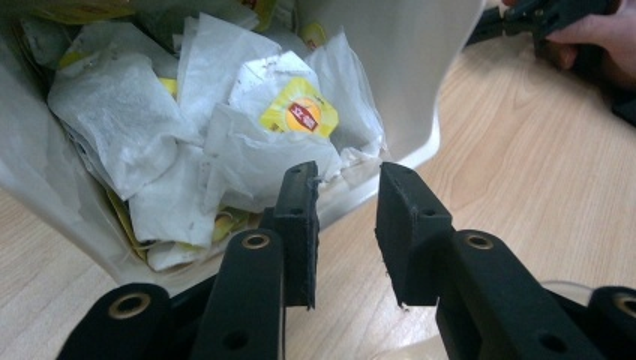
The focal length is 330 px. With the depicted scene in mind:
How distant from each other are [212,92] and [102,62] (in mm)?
40

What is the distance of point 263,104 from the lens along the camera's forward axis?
0.129 meters

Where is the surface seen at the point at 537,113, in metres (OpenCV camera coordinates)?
(0.183, -0.056, 0.270)

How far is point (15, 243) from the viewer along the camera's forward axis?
0.145 m

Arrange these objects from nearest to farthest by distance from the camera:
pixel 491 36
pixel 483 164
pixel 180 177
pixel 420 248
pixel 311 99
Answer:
pixel 420 248 → pixel 180 177 → pixel 311 99 → pixel 483 164 → pixel 491 36

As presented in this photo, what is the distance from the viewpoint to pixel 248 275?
0.203 feet

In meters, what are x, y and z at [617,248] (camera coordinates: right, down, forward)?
(0.201, 0.046, 0.217)

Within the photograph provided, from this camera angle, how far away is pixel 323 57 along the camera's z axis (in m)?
0.143

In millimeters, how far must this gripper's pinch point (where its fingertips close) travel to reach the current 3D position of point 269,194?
28

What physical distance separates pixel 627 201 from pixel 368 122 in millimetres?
233

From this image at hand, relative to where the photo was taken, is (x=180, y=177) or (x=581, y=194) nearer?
(x=180, y=177)

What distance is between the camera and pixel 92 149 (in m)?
0.108

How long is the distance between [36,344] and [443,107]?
26.9 cm

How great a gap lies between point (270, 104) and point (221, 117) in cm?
2.0

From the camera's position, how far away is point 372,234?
0.602ft

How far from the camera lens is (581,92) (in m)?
0.298

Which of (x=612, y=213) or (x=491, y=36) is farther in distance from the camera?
(x=491, y=36)

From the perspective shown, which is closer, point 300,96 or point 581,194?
point 300,96

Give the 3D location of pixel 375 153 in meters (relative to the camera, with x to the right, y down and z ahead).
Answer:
(0.027, -0.012, 0.152)

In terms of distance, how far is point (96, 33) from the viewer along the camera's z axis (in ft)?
0.415

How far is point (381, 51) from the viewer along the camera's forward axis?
0.147 m

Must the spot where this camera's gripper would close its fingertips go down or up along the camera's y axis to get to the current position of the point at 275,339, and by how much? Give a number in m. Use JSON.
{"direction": "down", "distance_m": 0.016}

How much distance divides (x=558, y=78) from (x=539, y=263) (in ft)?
0.655

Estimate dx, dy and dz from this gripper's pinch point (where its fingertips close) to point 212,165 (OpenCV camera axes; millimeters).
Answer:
(-49, -13, 9)

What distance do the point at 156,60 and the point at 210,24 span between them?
0.030 meters

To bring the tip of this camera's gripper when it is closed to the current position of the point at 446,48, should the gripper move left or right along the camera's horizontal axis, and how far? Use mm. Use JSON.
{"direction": "right", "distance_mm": 39}

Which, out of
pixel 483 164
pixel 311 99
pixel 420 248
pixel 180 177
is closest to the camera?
pixel 420 248
